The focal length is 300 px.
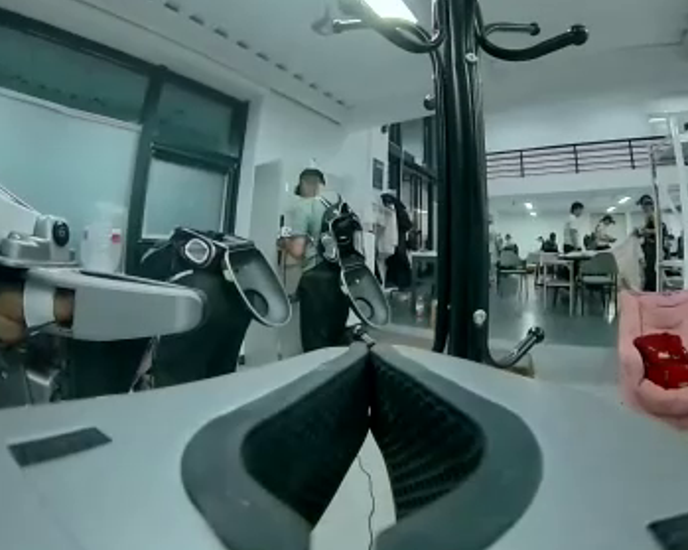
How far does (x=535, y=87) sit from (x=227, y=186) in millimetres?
3191

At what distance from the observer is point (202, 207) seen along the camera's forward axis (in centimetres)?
265.5

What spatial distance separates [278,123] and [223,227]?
120.3 cm

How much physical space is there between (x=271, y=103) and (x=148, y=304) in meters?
3.066

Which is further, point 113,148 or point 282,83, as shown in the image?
point 282,83

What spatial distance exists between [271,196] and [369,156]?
1.962 metres

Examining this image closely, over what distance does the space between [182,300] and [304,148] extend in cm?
320.3

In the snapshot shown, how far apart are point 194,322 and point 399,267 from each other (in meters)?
3.968

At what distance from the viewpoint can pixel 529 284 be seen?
4.617 meters

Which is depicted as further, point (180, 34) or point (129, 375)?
point (180, 34)

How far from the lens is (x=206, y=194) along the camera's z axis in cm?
265.9

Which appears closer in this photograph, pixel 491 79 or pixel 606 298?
pixel 491 79

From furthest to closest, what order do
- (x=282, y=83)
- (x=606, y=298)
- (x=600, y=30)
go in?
(x=606, y=298) → (x=282, y=83) → (x=600, y=30)

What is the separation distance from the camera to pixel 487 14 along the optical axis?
1480mm

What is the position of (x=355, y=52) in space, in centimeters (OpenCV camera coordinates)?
(7.5, -196.4, 215.9)

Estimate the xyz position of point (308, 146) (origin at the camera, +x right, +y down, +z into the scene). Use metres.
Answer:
(-0.416, -1.403, 3.080)

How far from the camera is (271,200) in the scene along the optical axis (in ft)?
8.260

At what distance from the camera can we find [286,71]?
2.565 m

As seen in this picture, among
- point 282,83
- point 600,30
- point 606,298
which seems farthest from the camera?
point 606,298

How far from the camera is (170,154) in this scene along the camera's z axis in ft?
7.561

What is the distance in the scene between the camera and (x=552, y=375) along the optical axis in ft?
7.711

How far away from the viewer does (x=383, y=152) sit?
4.095 meters

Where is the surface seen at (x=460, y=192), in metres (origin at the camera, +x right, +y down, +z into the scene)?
(0.105, -0.072, 0.248)
